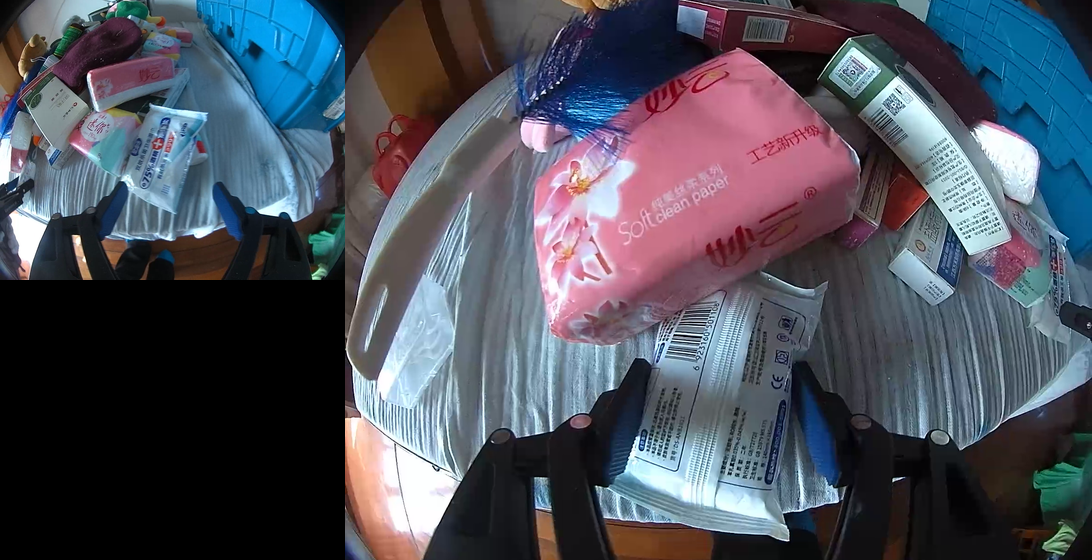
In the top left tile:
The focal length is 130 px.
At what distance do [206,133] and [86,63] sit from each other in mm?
201

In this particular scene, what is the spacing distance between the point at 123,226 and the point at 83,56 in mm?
251

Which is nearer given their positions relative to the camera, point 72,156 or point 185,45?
point 72,156

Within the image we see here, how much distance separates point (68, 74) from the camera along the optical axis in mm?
135

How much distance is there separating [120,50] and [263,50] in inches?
9.14

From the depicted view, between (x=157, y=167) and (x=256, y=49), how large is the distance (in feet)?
0.850

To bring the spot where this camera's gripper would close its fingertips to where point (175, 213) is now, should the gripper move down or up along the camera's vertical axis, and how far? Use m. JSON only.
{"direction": "down", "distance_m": 0.034}

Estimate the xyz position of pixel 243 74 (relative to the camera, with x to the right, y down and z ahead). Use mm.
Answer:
(161, -160, 229)

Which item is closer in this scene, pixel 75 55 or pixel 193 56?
pixel 75 55

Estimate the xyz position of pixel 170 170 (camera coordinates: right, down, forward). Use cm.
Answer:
(0.0, 2.5, 13.1)

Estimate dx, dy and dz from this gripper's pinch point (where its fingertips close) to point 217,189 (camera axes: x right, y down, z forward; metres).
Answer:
(0.036, -0.002, -0.030)

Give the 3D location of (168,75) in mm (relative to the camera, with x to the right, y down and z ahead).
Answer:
(-3, -102, 171)

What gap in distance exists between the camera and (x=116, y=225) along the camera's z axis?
134mm

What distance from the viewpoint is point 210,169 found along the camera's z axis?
0.151 metres

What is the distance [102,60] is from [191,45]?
27.0 cm

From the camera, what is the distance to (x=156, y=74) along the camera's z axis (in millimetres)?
158

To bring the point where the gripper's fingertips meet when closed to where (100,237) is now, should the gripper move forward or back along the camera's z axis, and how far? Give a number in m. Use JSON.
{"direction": "back", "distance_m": 0.076}

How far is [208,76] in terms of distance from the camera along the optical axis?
22.4cm

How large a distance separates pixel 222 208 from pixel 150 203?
0.267ft

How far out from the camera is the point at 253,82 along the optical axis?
0.202m

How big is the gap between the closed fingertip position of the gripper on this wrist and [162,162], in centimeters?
2.2

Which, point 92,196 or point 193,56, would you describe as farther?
point 193,56

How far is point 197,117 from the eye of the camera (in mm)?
137

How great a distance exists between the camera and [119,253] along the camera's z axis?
2.012 feet

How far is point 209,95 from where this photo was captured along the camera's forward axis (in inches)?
7.88

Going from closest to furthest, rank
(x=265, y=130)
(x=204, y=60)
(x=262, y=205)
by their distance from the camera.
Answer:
(x=262, y=205)
(x=265, y=130)
(x=204, y=60)

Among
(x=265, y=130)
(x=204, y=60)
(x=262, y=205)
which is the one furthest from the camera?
(x=204, y=60)
